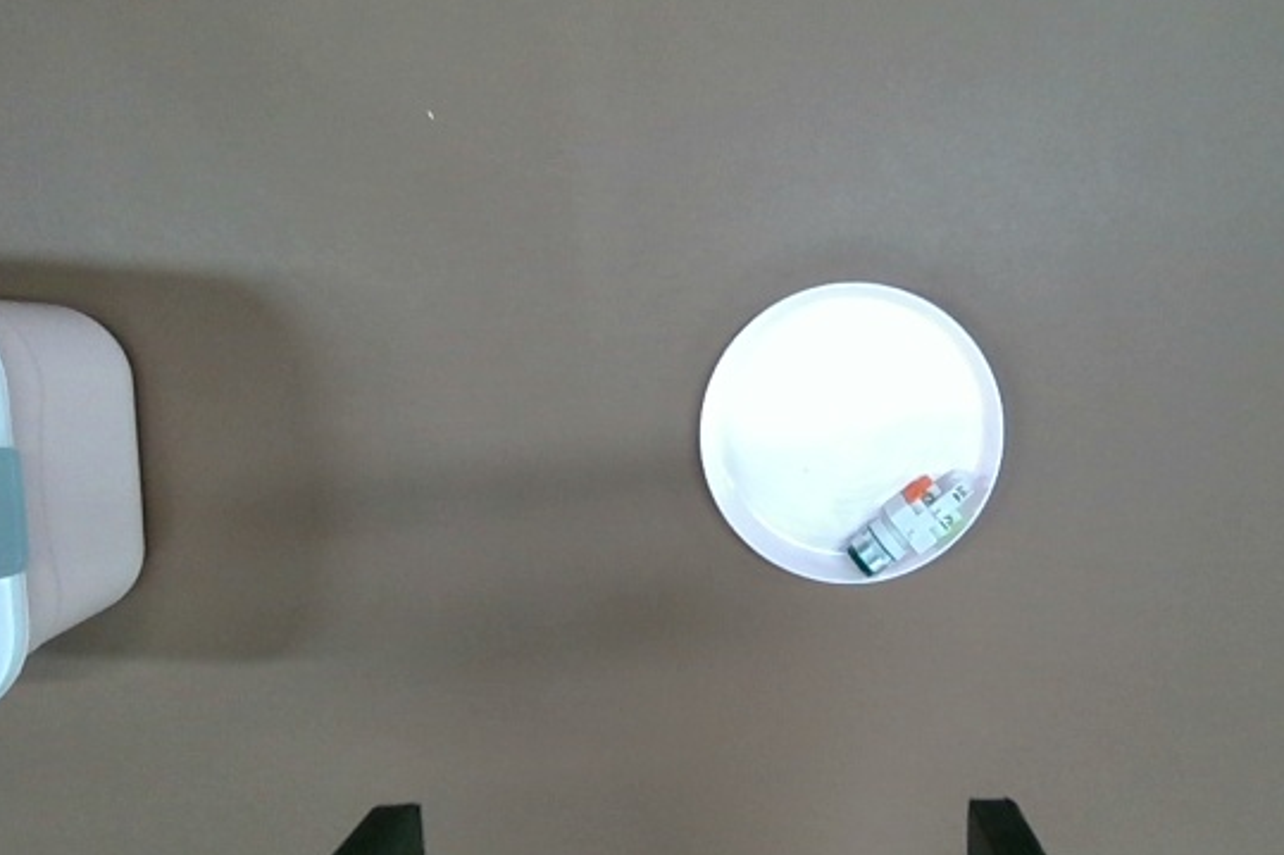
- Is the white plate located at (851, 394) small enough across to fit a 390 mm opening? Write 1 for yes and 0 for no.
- 1
